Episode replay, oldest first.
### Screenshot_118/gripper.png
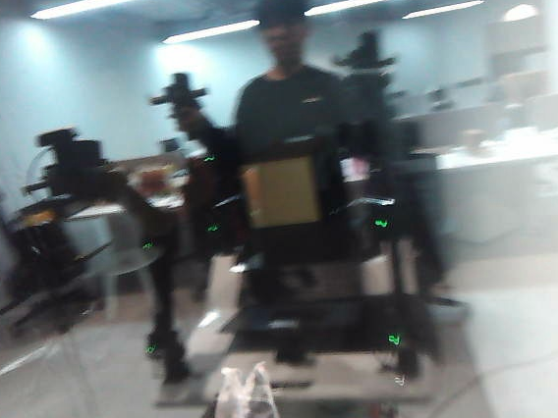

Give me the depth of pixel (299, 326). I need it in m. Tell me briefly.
About 1.24 m from the camera.
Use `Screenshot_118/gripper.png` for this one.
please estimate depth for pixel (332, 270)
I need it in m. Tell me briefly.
1.56 m, roughly.
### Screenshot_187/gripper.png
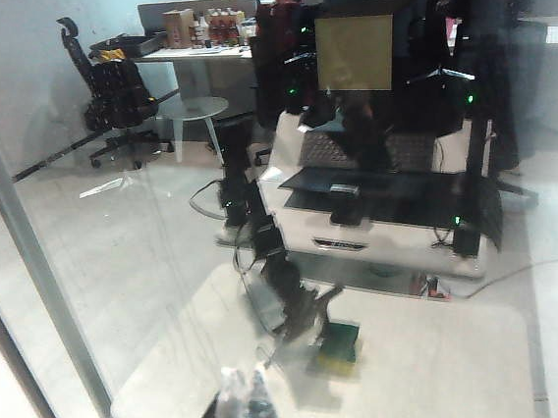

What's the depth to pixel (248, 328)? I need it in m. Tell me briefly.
Somewhere near 0.99 m.
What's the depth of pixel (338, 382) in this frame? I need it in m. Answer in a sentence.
It's roughly 0.84 m from the lens.
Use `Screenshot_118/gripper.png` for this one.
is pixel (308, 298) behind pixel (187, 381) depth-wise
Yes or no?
yes
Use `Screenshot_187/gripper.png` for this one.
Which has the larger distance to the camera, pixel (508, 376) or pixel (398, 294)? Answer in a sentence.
That would be pixel (398, 294).
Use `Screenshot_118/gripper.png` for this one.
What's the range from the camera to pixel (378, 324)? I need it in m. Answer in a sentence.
Its depth is about 1.27 m.
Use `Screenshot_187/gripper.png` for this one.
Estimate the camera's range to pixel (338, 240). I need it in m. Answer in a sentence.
Its depth is about 1.18 m.
